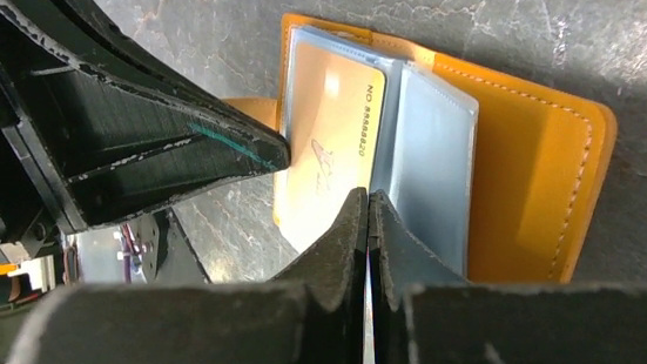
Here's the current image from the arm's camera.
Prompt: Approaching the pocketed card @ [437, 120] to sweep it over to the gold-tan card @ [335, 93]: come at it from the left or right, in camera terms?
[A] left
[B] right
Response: [B]

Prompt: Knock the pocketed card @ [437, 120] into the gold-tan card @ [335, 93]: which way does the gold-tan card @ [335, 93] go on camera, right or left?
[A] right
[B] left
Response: [B]

